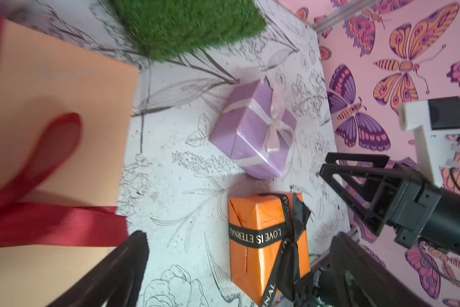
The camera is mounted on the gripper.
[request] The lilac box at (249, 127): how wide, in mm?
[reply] 158 mm
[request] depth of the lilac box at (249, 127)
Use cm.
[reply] 33.2 cm
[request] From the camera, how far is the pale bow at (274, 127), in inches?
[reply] 14.6 in
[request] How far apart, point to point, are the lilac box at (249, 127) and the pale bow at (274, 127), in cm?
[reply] 6.2 cm
